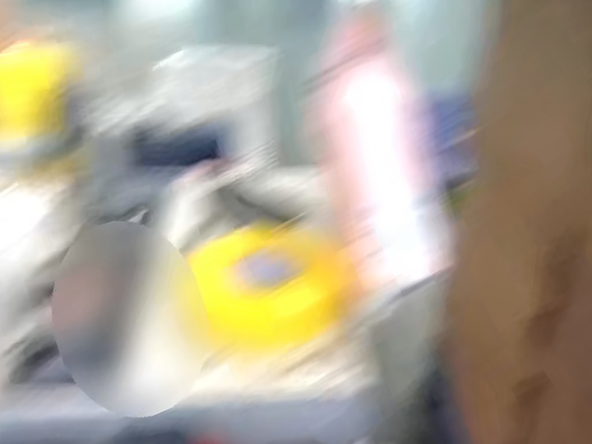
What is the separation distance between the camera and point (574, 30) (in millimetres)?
1115

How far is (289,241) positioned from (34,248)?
339 millimetres

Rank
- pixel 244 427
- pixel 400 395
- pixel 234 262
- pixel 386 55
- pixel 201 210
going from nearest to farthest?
pixel 244 427
pixel 386 55
pixel 234 262
pixel 201 210
pixel 400 395

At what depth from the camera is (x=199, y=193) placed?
1045 millimetres

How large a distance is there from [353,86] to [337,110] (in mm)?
35

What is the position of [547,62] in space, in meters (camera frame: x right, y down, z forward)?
(0.511, -0.326, 1.304)

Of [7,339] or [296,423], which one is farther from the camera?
[7,339]

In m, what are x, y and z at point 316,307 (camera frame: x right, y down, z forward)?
(0.027, 0.108, 0.820)

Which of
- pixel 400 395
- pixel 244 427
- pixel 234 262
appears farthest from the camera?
pixel 400 395

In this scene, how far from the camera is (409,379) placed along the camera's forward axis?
1690 mm

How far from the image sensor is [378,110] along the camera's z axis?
2.620 feet

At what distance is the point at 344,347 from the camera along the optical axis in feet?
2.492

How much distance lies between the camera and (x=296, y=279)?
2.755ft

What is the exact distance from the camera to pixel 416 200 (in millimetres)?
811

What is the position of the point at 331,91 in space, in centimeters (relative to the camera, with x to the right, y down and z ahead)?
(4.4, -16.0, 80.8)

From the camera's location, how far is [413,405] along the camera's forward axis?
1.677 metres

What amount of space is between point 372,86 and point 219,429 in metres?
0.432

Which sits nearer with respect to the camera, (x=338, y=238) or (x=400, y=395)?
(x=338, y=238)

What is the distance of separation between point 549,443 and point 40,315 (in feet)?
2.669

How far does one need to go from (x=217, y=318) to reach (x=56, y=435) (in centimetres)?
23.7

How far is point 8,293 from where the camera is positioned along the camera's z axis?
2.769ft

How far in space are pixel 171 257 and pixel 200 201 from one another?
0.465 feet
